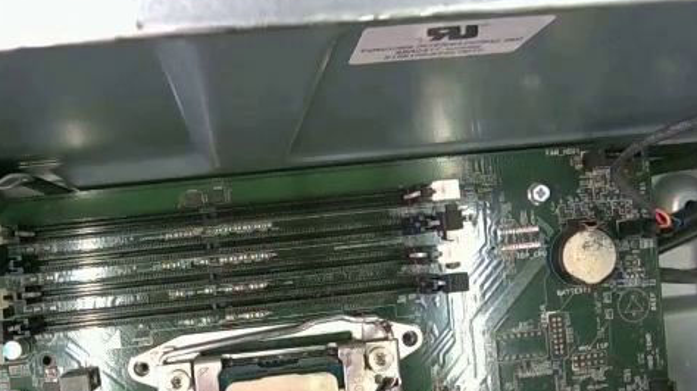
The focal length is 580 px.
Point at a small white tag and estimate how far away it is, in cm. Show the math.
Position in the image: (496, 36)
Opposite edges: (356, 46), (538, 32)
Size in pixels = √((538 − 356)² + (46 − 32)²) = 183 px
Physical size ≈ 3.0 cm
Distance = focal length × physical size / size in pixels = 580 × 3.0 / 183 = 9.5 cm
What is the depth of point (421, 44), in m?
0.096
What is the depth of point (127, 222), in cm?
20.1
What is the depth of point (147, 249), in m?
0.202
